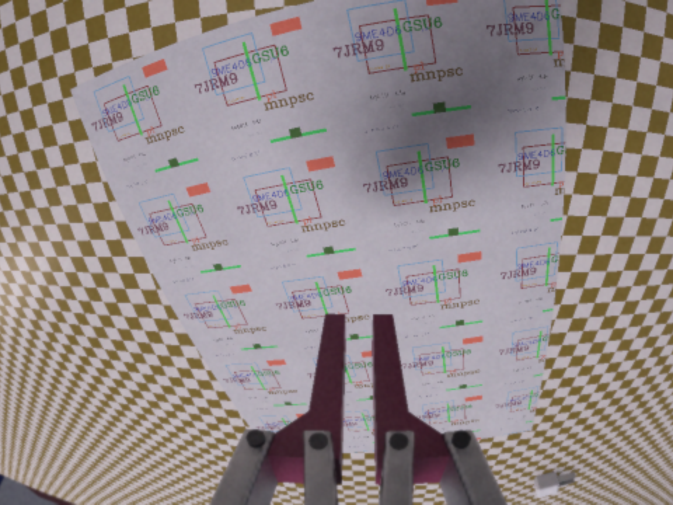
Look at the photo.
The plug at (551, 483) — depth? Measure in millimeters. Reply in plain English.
Somewhere near 308 millimetres.

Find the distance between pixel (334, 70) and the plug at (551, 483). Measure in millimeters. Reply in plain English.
I get 382 millimetres.

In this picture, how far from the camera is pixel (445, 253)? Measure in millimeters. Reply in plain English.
The camera is 189 millimetres from pixel (445, 253).

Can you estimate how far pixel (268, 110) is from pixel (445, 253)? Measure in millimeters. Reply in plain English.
It comes to 102 millimetres.

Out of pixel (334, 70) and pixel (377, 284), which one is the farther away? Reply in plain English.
That would be pixel (377, 284).

